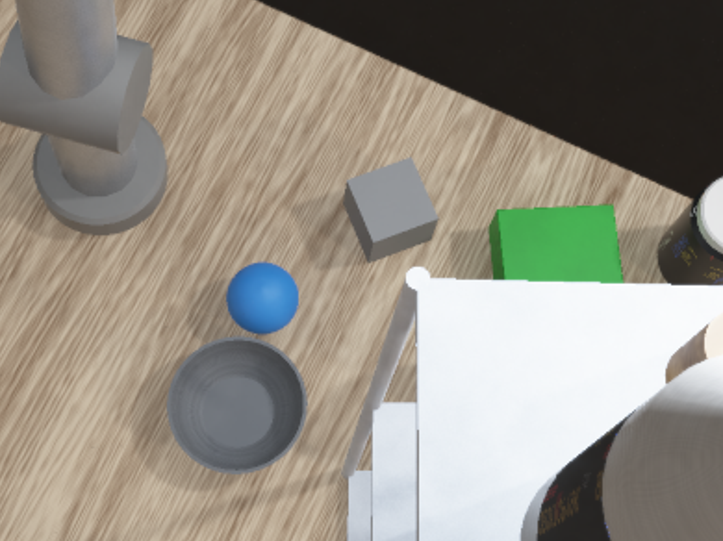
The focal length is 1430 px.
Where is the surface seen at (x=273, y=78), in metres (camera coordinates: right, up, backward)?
(-0.075, 0.163, -1.217)

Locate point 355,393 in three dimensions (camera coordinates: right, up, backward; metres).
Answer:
(-0.005, -0.098, -1.144)

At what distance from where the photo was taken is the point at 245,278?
3.645ft

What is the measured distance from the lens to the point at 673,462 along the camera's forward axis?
0.386 m

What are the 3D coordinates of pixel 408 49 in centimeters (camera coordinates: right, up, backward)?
(6.3, 29.8, -191.8)

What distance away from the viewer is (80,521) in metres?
1.102

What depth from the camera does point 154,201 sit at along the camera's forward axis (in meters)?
1.157

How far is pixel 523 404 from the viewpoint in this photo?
59.7cm

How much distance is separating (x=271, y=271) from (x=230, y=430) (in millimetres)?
128

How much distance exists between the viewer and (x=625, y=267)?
1189 mm

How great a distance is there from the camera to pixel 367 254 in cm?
116.3

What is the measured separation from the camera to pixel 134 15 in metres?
1.225

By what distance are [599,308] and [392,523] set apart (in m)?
0.279

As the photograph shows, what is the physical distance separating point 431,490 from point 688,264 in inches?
23.42

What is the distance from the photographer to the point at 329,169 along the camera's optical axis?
1.197 meters
